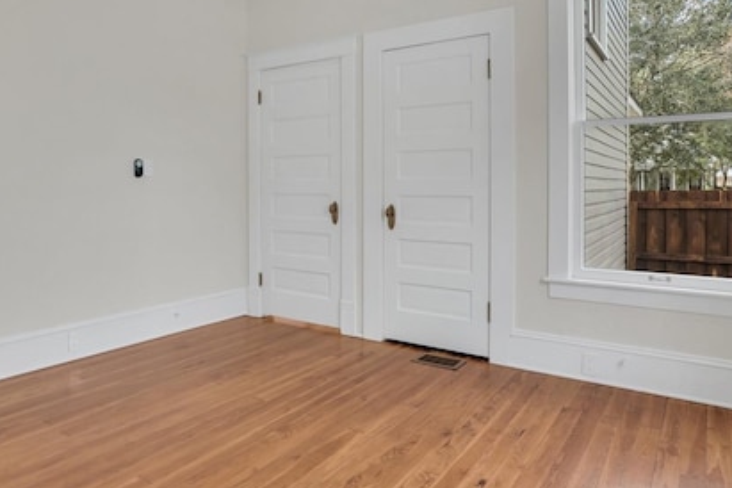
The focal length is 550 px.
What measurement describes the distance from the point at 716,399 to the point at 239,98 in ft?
13.0

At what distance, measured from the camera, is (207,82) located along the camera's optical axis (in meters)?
4.46

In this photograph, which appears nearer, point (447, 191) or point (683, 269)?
point (683, 269)

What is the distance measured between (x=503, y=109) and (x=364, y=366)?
187 centimetres

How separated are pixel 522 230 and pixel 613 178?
1.98 ft

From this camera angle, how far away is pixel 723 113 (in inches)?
120

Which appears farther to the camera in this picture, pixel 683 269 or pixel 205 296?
pixel 205 296

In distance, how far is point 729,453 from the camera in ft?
8.48

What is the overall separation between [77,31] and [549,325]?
3.60 meters

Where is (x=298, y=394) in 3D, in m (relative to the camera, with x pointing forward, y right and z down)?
(3.14, -0.38, 0.82)

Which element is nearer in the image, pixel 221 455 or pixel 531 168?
pixel 221 455

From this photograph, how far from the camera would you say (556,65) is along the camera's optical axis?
3370 millimetres

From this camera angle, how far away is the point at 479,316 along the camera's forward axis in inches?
150

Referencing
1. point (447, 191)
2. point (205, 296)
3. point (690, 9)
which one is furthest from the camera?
point (205, 296)

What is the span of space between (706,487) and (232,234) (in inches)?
144

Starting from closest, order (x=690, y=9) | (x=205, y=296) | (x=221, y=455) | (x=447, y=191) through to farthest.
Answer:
(x=221, y=455), (x=690, y=9), (x=447, y=191), (x=205, y=296)

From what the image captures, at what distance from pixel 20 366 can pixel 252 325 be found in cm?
177

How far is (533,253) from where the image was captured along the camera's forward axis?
3583 mm

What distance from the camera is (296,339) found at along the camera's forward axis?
4269 mm

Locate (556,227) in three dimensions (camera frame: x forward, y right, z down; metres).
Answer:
(3.47, 1.14, -0.12)

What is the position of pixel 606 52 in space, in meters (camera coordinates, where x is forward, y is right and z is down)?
(3.40, 1.45, -1.17)

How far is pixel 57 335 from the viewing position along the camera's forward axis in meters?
3.53

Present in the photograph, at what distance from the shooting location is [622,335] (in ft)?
11.0
